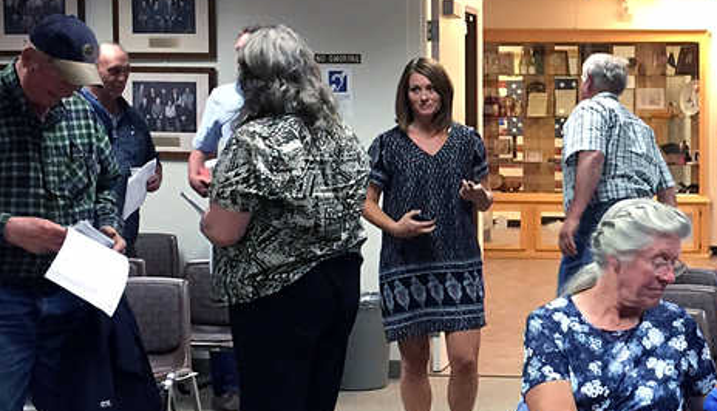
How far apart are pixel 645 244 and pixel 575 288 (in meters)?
0.27

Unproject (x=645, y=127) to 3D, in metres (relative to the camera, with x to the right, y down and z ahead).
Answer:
(1.25, -0.34, 7.06)

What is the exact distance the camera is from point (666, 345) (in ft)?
11.8

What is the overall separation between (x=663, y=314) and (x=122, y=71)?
12.2 feet

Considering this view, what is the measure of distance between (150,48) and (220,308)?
213cm

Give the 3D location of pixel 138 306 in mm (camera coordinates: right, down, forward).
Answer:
(-875, 404, 6519)

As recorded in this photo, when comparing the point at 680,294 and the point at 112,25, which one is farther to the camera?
the point at 112,25

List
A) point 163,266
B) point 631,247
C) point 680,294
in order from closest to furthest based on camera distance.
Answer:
point 631,247 → point 680,294 → point 163,266

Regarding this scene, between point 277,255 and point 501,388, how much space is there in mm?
4001

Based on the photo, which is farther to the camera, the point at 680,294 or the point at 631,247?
the point at 680,294

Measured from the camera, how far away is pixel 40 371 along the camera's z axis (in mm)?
4807

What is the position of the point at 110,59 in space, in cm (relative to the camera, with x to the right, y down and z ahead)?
(-102, -60, 678)

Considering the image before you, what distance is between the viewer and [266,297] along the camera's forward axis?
15.2 ft

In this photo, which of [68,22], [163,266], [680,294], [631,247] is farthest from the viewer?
[163,266]

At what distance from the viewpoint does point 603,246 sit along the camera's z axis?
141 inches

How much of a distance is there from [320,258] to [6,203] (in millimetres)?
907

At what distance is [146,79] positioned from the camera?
9.04 meters

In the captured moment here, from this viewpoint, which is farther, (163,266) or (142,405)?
(163,266)

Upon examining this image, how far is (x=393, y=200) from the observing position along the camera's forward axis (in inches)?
240

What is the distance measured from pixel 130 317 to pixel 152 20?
4.23 m

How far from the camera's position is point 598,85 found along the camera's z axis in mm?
6967

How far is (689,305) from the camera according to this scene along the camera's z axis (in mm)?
5457

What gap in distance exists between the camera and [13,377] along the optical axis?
470 cm
